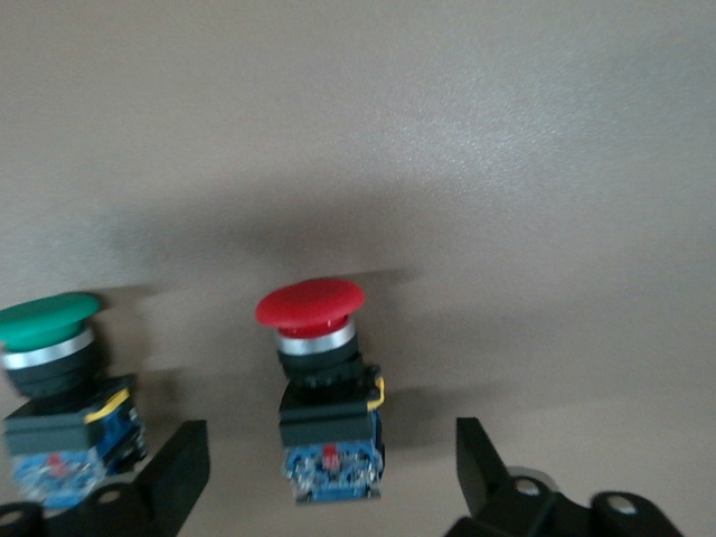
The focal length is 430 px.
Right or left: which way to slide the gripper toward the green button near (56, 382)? The side of the gripper that the green button near (56, 382) is on is the left.
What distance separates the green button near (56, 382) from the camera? From the lens, the green button near (56, 382) is about 15.8 cm away.
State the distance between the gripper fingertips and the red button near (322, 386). The red button near (322, 386) lies roughly 2.0 cm from the fingertips.
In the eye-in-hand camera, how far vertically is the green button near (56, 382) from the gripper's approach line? Seen from the wrist camera, the green button near (56, 382) sits off the gripper axis vertically, at 1.9 cm up.
